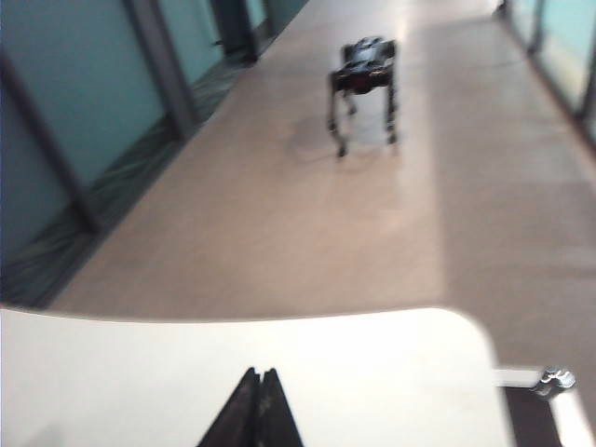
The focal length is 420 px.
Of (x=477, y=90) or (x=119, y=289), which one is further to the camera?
(x=477, y=90)

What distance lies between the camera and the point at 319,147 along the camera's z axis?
227.6 cm

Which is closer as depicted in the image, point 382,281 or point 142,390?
point 142,390

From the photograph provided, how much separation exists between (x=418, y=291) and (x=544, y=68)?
6.204 feet

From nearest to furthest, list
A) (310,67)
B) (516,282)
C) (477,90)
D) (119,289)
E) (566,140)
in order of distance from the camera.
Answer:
(516,282), (119,289), (566,140), (477,90), (310,67)

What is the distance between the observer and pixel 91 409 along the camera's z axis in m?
0.445

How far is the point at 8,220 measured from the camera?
1693 mm

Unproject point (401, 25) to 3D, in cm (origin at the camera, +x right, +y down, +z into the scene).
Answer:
(85.5, -170.7, 369.5)

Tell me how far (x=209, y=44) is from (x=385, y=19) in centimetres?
169.4

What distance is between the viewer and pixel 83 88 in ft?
6.927

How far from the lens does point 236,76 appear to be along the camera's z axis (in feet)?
11.242

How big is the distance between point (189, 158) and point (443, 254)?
1.532 metres

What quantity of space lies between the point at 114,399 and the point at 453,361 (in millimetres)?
350

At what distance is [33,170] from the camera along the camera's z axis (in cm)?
181.0

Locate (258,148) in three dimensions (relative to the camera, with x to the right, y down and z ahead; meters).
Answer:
(-0.253, -0.414, 2.378)

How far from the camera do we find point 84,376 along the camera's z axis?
480 mm

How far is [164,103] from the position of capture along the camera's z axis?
2742 millimetres
